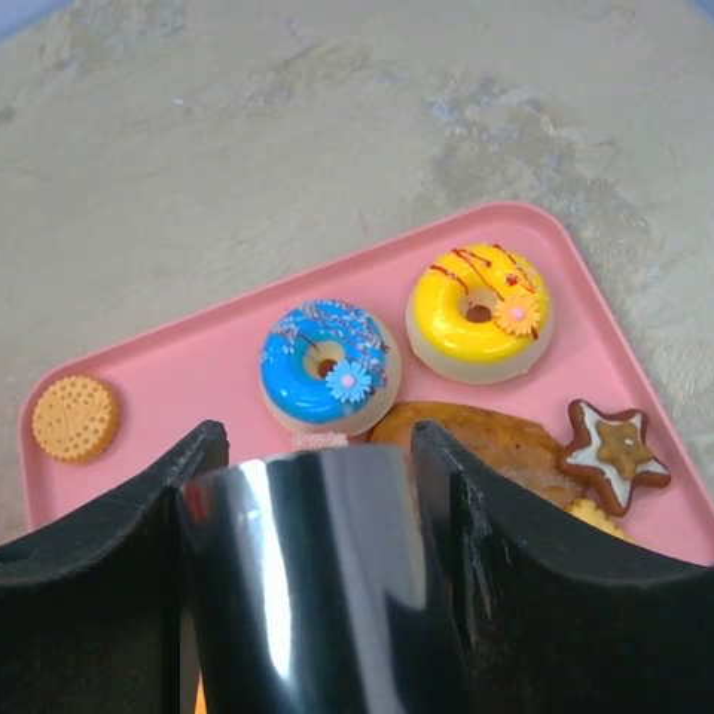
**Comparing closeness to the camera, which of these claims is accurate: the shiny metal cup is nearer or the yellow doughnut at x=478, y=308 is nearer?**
the shiny metal cup is nearer

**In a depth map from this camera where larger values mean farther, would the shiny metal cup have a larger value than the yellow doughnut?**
no

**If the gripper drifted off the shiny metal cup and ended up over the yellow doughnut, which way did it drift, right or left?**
right

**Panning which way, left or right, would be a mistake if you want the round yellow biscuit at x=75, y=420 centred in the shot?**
right

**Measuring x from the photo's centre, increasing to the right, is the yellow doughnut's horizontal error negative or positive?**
positive

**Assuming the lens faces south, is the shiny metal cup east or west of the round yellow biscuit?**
west

